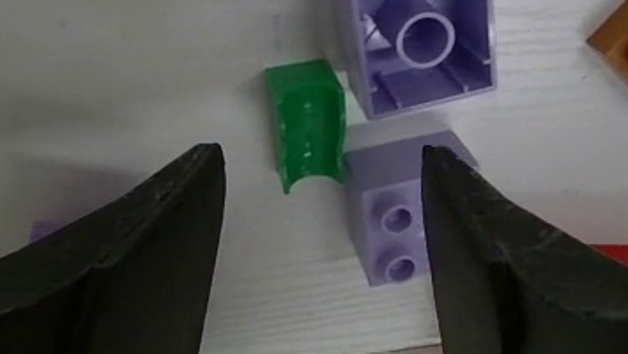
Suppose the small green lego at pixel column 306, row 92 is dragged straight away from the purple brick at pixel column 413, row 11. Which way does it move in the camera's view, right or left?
left
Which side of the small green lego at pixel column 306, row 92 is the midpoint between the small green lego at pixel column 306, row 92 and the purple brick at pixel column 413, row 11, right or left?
right
